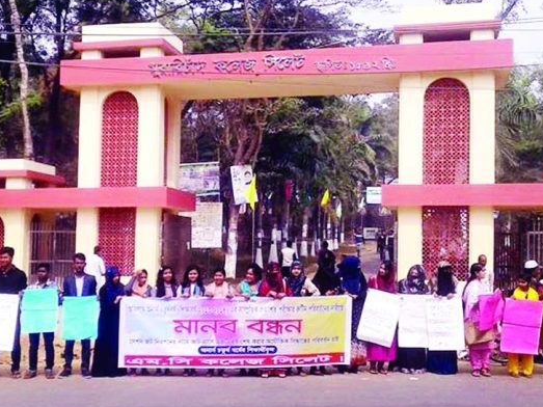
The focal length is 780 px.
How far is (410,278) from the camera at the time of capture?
1060cm

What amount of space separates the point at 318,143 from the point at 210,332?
691 inches

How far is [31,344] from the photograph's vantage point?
9913 millimetres

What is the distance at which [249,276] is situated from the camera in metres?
10.3

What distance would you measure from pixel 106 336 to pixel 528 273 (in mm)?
5594

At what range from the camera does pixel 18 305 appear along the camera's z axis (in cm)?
976

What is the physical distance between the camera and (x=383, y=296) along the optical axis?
1022 centimetres

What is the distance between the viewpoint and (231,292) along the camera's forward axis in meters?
10.2

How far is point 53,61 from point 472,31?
1708cm

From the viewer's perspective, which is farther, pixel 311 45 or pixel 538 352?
pixel 311 45

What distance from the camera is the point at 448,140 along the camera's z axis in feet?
57.6

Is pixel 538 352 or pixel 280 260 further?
pixel 280 260

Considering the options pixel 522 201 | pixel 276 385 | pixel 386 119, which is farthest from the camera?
pixel 386 119

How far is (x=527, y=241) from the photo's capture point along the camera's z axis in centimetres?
1767

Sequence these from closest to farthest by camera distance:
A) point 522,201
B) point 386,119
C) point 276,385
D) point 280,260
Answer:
1. point 276,385
2. point 522,201
3. point 280,260
4. point 386,119

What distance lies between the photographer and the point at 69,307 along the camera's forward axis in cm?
988

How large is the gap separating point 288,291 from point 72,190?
941 centimetres

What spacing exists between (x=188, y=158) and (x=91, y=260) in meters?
16.2

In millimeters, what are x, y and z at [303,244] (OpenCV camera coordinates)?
(1516, 1953, 37358)

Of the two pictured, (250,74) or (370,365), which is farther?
(250,74)

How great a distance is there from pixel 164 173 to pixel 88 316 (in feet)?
33.4

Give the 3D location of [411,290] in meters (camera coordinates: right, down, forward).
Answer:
(1.86, 1.16, 10.59)

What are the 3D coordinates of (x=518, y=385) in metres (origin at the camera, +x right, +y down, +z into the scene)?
(2.91, 2.16, 9.47)
